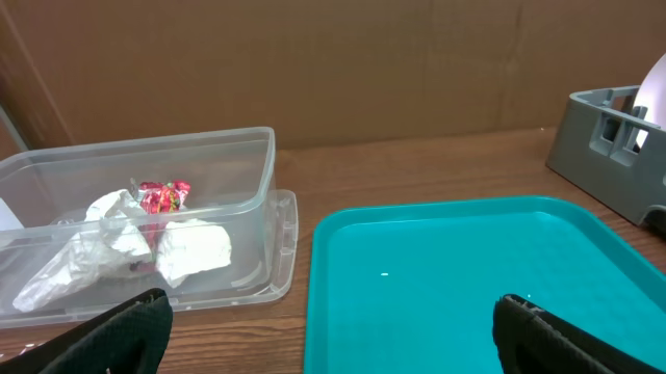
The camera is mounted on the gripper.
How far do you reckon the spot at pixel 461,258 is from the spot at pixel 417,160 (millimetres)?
229
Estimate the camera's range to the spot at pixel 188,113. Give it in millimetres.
578
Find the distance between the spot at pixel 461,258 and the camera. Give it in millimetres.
339
